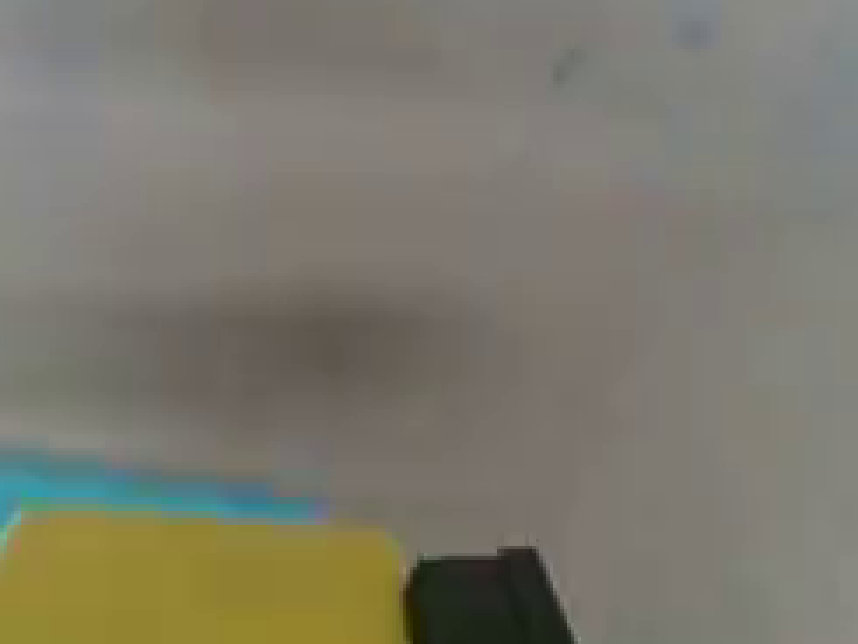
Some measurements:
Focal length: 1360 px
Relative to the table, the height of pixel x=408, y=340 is 0 inches.
